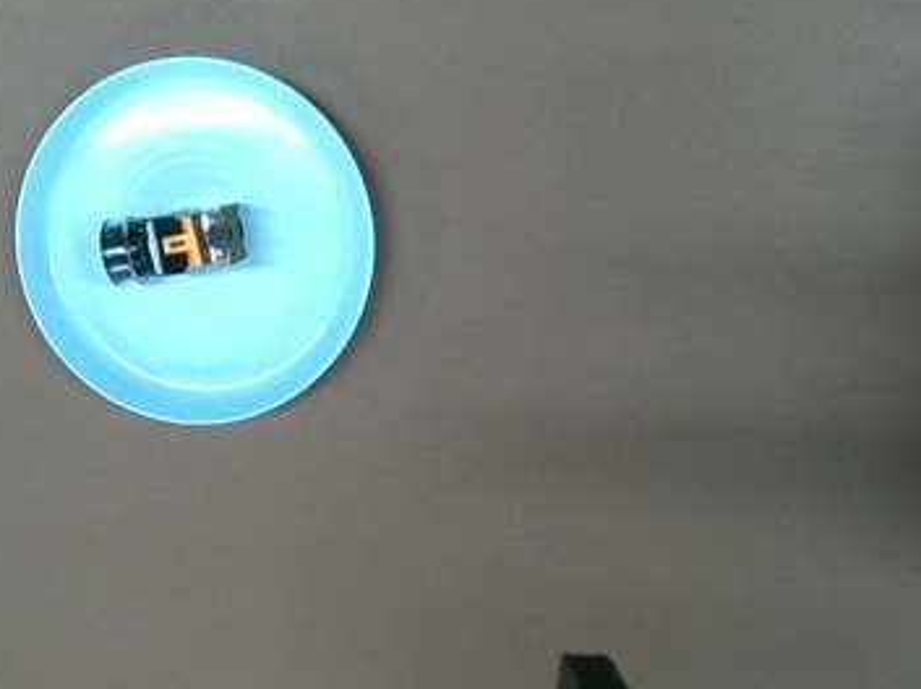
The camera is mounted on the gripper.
**Before I do anything, I need to know how wide the light blue plate seen at x=186, y=369 is. In cm, please.**
That'd be about 18.6 centimeters.

**Estimate the distance between the camera and the orange switch seen at x=176, y=246. In cm, please.**
That's 49.2 centimeters.

